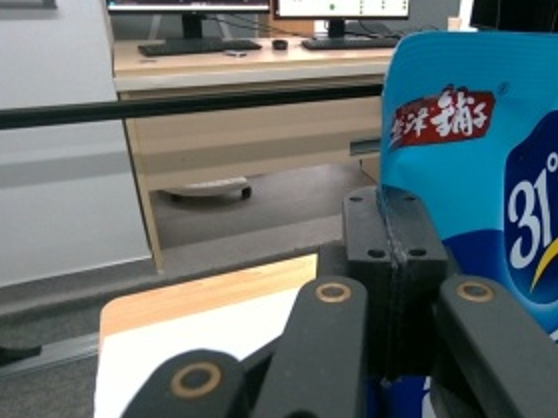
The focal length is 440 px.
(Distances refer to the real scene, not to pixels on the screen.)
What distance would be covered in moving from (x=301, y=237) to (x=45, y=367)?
979 mm

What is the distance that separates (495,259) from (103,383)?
442 millimetres

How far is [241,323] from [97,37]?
1.08 meters

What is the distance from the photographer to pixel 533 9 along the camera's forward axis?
1337 mm

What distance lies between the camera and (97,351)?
1.35m

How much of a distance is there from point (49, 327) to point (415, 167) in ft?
5.18

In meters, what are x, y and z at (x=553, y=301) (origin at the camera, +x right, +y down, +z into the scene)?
(0.107, 0.036, 0.157)

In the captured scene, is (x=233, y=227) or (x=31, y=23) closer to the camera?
(x=31, y=23)

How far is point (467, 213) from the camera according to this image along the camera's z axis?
145mm

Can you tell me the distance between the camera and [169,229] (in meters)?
1.95

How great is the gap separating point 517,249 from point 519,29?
5.062 ft

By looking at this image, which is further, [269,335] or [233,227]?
[233,227]

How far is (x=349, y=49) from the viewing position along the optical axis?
1708 millimetres

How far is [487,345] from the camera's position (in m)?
0.06

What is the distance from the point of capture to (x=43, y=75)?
4.223 ft

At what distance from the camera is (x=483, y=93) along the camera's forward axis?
5.19 inches

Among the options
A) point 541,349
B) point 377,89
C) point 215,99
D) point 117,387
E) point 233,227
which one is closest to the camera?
point 541,349

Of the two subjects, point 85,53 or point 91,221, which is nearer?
point 85,53

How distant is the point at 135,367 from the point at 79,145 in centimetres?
107.9

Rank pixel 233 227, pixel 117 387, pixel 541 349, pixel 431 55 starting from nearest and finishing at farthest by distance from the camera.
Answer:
pixel 541 349 → pixel 431 55 → pixel 117 387 → pixel 233 227

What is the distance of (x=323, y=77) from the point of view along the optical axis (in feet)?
4.91

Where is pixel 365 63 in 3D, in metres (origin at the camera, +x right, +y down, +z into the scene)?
(0.309, -0.524, 1.516)

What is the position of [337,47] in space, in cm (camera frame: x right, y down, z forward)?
(23.3, -64.6, 169.6)
